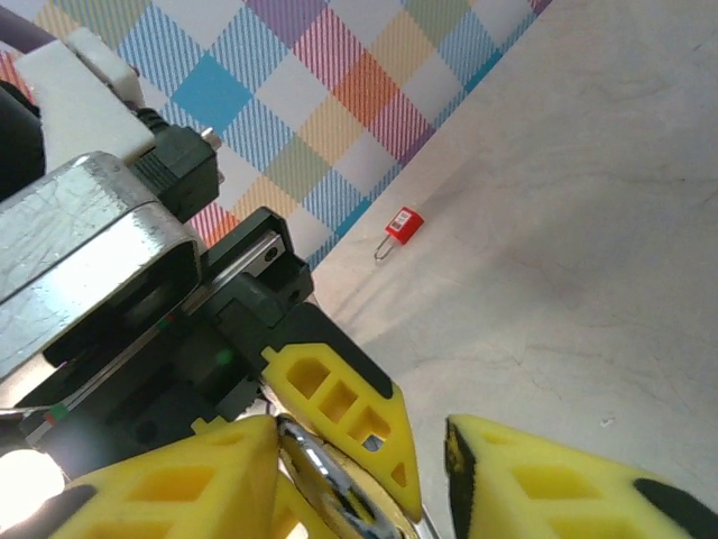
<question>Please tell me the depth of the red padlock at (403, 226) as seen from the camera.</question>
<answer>0.618 metres</answer>
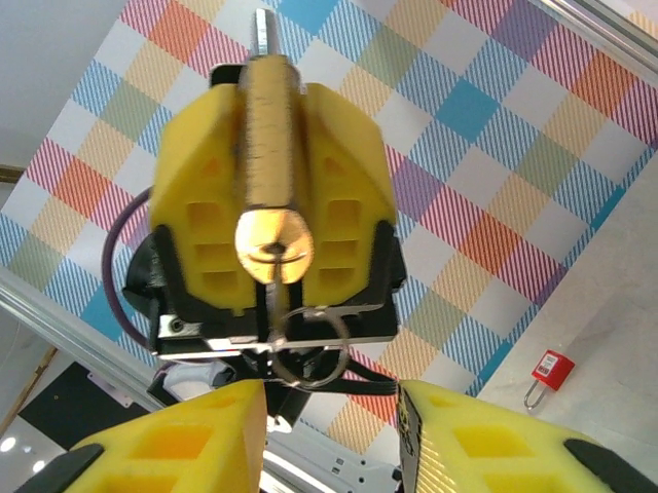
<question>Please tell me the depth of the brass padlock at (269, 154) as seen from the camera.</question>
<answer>0.079 metres</answer>
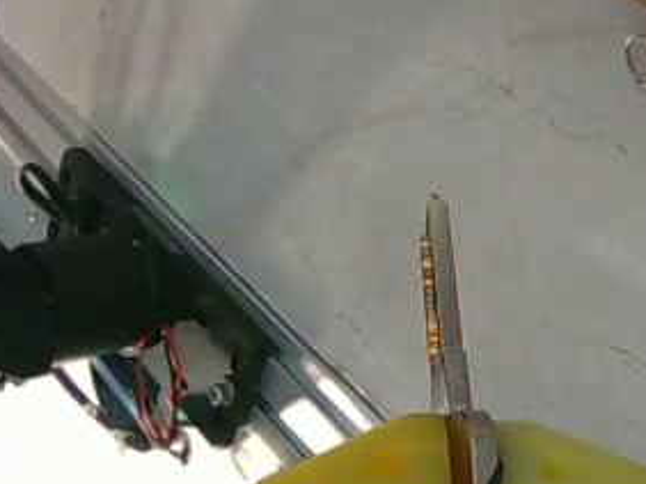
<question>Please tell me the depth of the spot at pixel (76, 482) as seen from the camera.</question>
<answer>0.608 metres</answer>
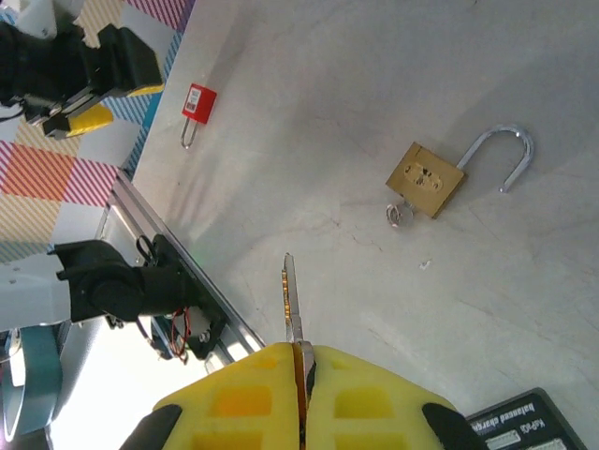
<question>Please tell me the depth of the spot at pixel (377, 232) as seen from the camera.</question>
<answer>0.310 metres</answer>
